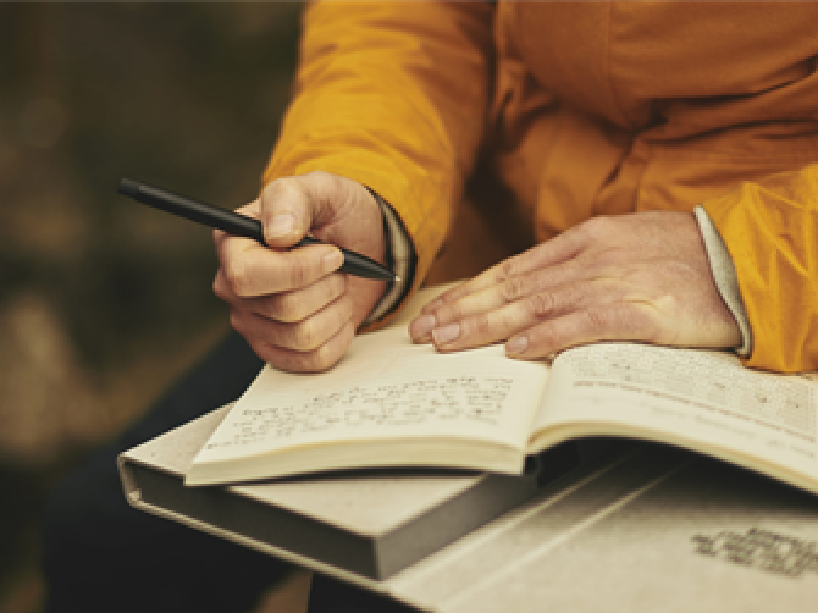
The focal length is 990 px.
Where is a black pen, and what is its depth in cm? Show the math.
Pixel: (240, 225)
Endpoints: (118, 186), (396, 277)
Size in pixels = √((396 − 118)² + (277 − 186)²) = 293 px
Physical size ≈ 13.5 cm
Depth = focal length × physical size / size in pixels = 990 × 13.5 / 293 = 45.6 cm
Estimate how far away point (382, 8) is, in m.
0.638
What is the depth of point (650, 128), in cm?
55.2
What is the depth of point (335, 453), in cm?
37.6
